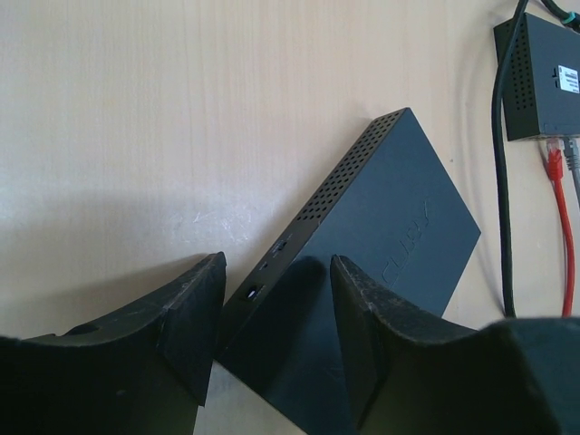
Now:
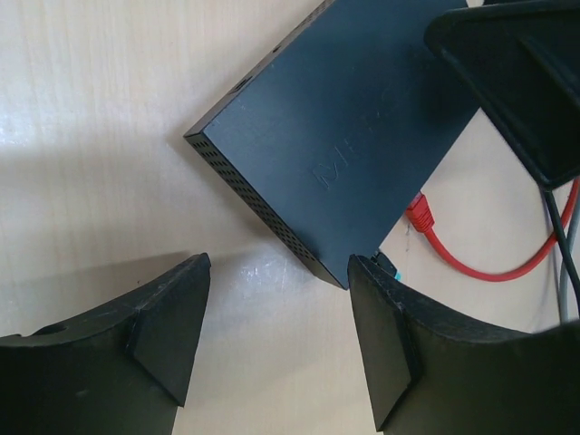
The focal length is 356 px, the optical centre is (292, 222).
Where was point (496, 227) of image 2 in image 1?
hidden
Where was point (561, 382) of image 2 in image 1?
on the gripper
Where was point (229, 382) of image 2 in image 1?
out of view
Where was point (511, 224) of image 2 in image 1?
hidden
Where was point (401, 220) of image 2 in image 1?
hidden
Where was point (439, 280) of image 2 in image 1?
hidden
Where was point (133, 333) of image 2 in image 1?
on the gripper
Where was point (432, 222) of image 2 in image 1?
hidden
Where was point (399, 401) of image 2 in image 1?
on the gripper
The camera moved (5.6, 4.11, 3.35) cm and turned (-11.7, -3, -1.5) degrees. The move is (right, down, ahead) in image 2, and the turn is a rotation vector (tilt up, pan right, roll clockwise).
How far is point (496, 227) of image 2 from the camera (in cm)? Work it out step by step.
Same point in image 1: hidden, so can't triangulate
Depth ≈ 27.7 cm
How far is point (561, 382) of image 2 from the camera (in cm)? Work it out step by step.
Same point in image 1: it moves with the camera, so can't triangulate
Depth ≈ 3.8 cm
